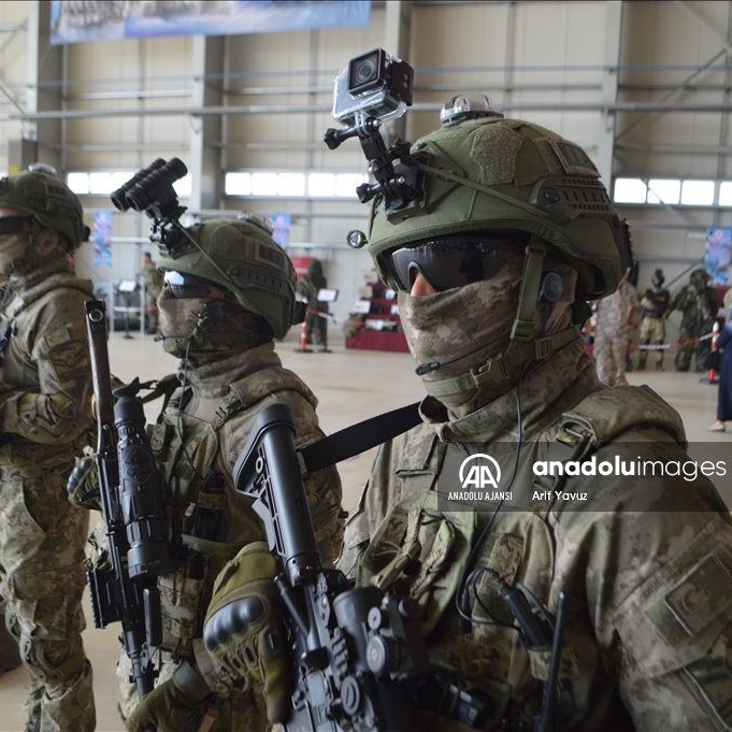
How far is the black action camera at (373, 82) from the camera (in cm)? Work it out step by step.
Edge pixels: (334, 87), (413, 87)
True span ≈ 14.8 cm
Apparent span = 413 - 334 = 79 px
Focal length ≈ 710 px
Distance from the camera = focal length × true span / apparent span = 710 × 14.8 / 79 = 133.0 cm
